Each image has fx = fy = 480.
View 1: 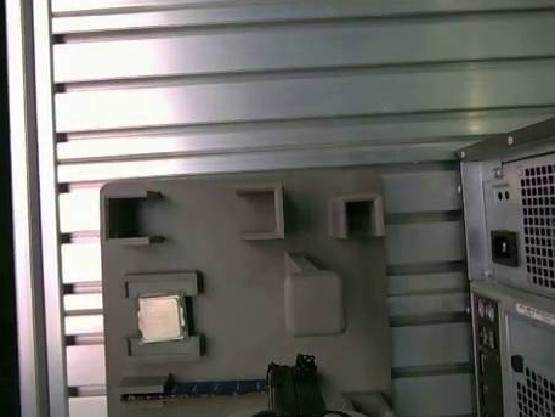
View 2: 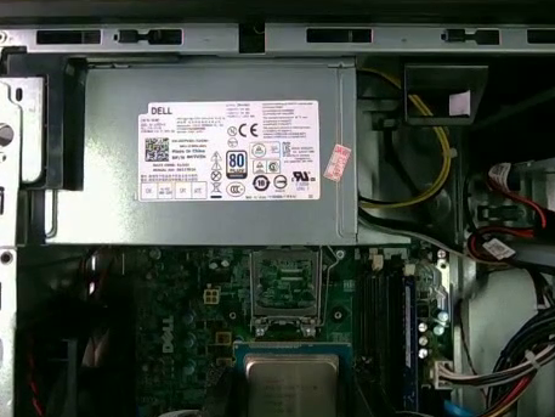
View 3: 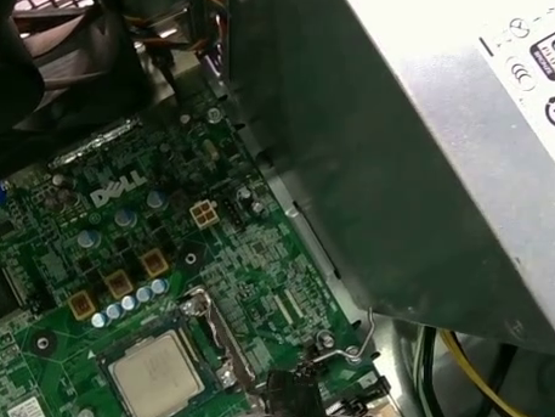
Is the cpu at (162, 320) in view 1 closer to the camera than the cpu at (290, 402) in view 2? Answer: Nope.
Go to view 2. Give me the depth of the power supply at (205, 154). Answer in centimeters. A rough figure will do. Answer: Approximately 20 cm.
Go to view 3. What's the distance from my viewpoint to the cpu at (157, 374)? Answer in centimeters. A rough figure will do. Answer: Approximately 21 cm.
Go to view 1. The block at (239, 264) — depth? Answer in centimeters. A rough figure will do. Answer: Approximately 37 cm.
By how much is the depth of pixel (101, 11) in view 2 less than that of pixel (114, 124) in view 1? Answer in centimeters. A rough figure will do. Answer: 19 cm.
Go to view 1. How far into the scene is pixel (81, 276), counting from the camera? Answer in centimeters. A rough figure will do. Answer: Approximately 37 cm.
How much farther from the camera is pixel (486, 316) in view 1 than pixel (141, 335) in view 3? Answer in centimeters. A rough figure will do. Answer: 14 cm.
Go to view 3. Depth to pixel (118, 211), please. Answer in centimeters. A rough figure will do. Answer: Approximately 22 cm.
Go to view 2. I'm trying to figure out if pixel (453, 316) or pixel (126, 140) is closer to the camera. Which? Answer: Pixel (126, 140).
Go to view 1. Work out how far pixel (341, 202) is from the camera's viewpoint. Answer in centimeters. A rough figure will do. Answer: Approximately 33 cm.
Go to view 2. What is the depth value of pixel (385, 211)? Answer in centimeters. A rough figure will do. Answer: Approximately 36 cm.
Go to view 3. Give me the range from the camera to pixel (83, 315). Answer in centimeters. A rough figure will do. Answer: Approximately 21 cm.
